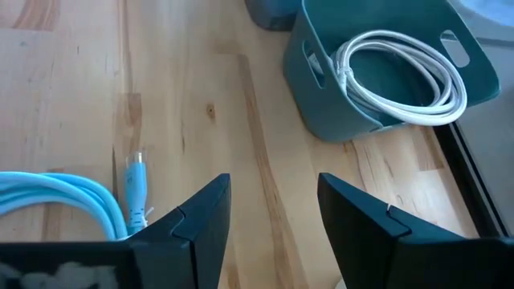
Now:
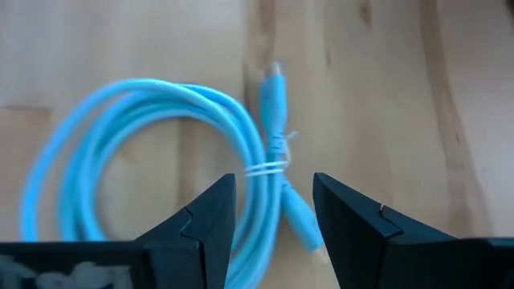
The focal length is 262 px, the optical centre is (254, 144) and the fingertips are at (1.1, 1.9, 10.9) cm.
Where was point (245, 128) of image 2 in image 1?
[109, 207]
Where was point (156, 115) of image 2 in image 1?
[20, 201]
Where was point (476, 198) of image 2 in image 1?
[289, 238]
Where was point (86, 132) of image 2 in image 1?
out of view
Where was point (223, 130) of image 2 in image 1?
[88, 210]
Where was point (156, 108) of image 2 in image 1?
[19, 196]
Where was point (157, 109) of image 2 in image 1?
[21, 196]
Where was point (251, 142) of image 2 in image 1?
[114, 219]
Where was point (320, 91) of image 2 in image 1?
[176, 172]
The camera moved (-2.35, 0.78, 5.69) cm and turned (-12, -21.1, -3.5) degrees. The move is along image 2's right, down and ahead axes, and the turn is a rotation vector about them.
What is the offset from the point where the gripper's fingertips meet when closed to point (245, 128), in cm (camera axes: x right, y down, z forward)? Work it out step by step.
Same point in image 1: (109, 207)
Lens distortion: small
With the camera's turn undone = (109, 207) rotated by (12, 21.1, 3.5) degrees = (218, 142)
Parallax in x = 218 - 245 = -27 px
Pixels from centre = 218 - 254 = -36 px
Depth = (focal length * move right - pixels from centre * move ahead) / parallax = (262 * (-2.35) - (-36) * 5.69) / (-27) = (-615.7 - (-204.84)) / (-27) = -410.86 / (-27) = 15.2 cm
Right of the camera = (x - centre x) * depth / focal length = (245 - 254) * 15.2 / 262 = -0.5 cm
Down from the camera = (y - centre y) * depth / focal length = (128 - 144) * 15.2 / 262 = -0.9 cm
From the fingertips = (right, down, depth) - fingertips = (-0.5, -0.9, 15.2) - (1.1, 1.9, 10.9) = (-1.6, -2.8, 4.3) cm
Would closing now pinch that exact spot? no
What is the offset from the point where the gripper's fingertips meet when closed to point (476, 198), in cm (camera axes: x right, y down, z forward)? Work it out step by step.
Same point in image 1: (289, 238)
Lens distortion: small
With the camera's turn undone = (289, 238) rotated by (12, 21.1, 3.5) degrees = (388, 192)
Parallax in x = 388 - 476 = -88 px
Pixels from centre = 388 - 254 = 134 px
Depth = (focal length * move right - pixels from centre * move ahead) / parallax = (262 * (-2.35) - 134 * 5.69) / (-88) = (-615.7 - 762.46) / (-88) = -1378.16 / (-88) = 15.7 cm
Right of the camera ~ 13.5 cm
Down from the camera ~ 3.3 cm
From the fingertips = (right, down, depth) - fingertips = (13.5, 3.3, 15.7) - (1.1, 1.9, 10.9) = (12.4, 1.4, 4.8) cm
Would closing now pinch that exact spot? no
